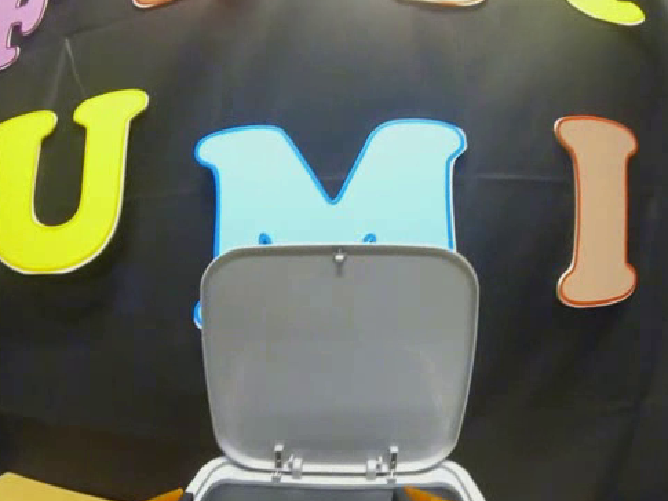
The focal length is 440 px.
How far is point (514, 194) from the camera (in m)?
0.476
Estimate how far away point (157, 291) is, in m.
0.560
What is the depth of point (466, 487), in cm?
28.2
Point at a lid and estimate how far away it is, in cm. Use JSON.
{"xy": [339, 321], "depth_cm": 29.4}
